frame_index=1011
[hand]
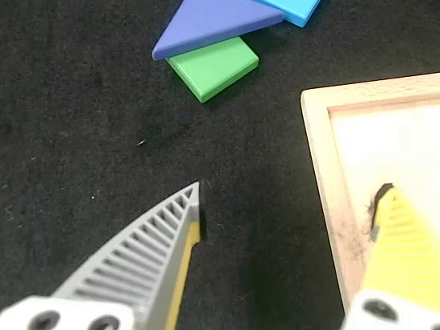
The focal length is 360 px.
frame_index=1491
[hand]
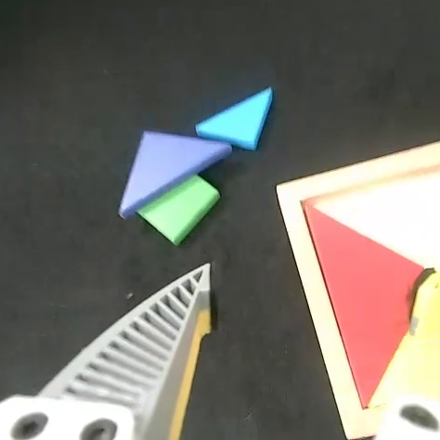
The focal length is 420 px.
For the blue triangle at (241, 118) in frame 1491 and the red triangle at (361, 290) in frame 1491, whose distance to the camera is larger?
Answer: blue triangle
